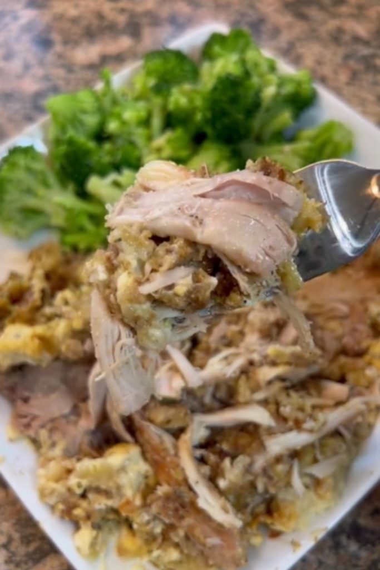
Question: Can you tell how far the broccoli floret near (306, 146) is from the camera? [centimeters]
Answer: Looks like 39.9 cm.

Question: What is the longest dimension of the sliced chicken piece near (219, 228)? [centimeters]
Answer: I'd put the sliced chicken piece near (219, 228) at 4.9 cm.

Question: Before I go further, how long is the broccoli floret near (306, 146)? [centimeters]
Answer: Roughly 4.1 cm at its longest.

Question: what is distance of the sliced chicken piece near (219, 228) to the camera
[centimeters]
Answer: It's roughly 27.5 cm from the lens.

